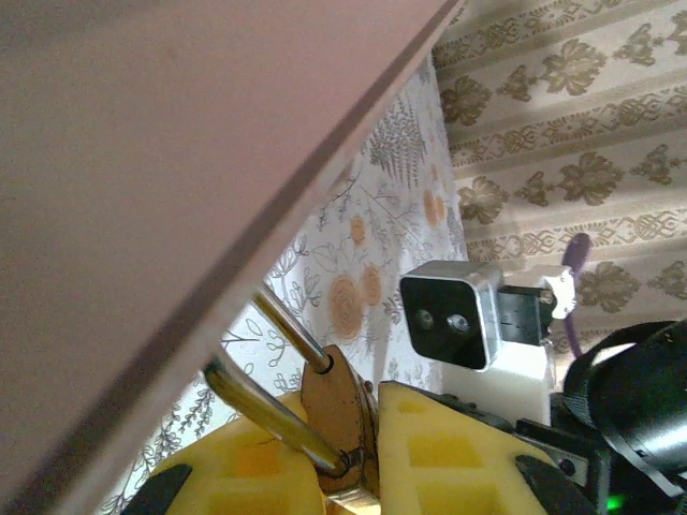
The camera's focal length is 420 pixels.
[request] Could you tell me how far apart the spot at (436,138) and the spot at (432,318) really are?
a) 36.1 cm
b) 90.0 cm
c) 57.0 cm
d) 22.9 cm
[reply] a
[request] Pick the farther one: the spot at (210,426) or the spot at (526,489).
a) the spot at (526,489)
b) the spot at (210,426)
[reply] b
[request] More than 20 cm between the camera and the spot at (384,303)?
a) No
b) Yes
[reply] b
[request] Please identify which of the spot at (432,318) and the spot at (418,364) is nearest the camera.
a) the spot at (432,318)
b) the spot at (418,364)
[reply] a
[request] Is the spot at (408,453) at less than 3 cm from the camera?
a) Yes
b) No
[reply] b
[request] Estimate the camera's range to the spot at (436,138).
a) 104.3 cm
b) 218.4 cm
c) 23.8 cm
d) 49.8 cm
[reply] d
